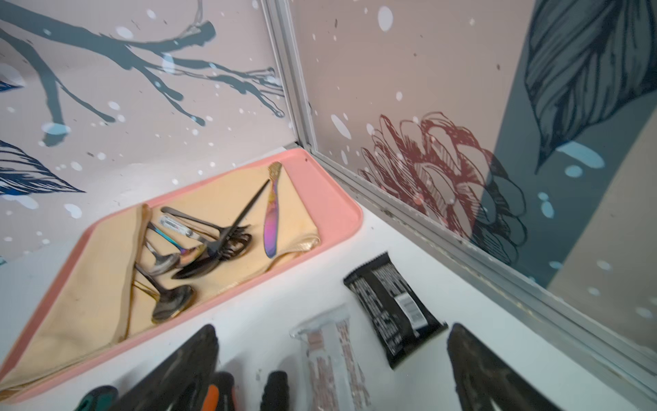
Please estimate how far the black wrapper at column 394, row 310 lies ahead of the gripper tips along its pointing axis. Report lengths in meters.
0.075 m
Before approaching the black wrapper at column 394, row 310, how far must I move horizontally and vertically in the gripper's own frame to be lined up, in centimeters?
5.5 cm to the right and 7.4 cm down
